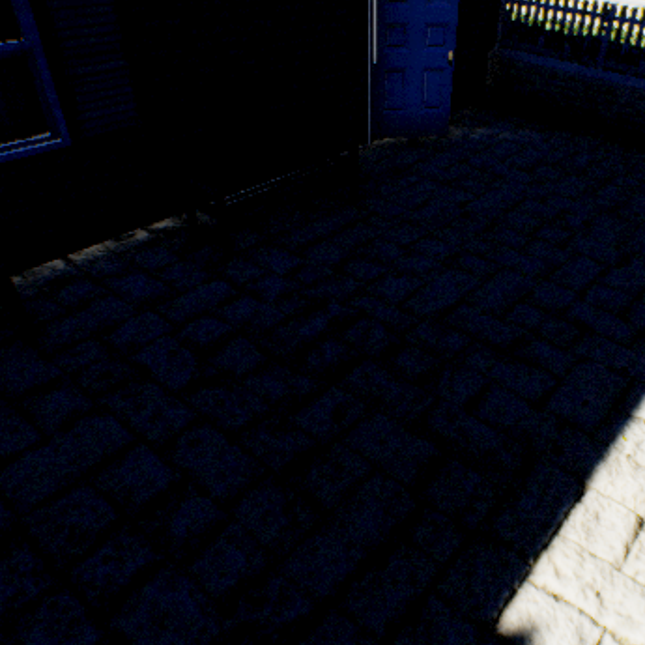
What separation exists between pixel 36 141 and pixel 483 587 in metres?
4.96

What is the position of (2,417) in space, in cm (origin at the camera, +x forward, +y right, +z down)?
(440, -204, 63)

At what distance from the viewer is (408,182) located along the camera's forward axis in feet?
23.9

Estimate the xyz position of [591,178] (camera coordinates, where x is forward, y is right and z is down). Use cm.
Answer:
(730, 353, -189)

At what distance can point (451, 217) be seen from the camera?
6511mm

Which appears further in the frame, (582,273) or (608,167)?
(608,167)

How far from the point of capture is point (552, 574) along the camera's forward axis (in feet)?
10.2

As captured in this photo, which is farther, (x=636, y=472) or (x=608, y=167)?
(x=608, y=167)

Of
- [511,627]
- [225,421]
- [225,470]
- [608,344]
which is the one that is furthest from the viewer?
[608,344]

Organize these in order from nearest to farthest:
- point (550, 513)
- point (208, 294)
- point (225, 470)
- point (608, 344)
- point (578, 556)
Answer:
1. point (578, 556)
2. point (550, 513)
3. point (225, 470)
4. point (608, 344)
5. point (208, 294)

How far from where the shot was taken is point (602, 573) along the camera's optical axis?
3096 mm

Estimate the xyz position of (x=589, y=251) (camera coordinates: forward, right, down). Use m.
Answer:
(5.84, 2.80, -0.75)

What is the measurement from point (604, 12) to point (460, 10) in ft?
14.2

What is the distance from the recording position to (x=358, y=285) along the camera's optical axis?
5500mm

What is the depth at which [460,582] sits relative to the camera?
3.15m

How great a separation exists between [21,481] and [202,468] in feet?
3.39

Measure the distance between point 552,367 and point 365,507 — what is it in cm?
192

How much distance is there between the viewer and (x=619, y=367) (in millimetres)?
4407

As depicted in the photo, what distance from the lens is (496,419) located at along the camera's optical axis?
4.06 metres

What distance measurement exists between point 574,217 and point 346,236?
8.64 ft

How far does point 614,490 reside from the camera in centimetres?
351

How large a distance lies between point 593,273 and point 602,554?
3.12 m

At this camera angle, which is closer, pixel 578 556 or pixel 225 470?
pixel 578 556
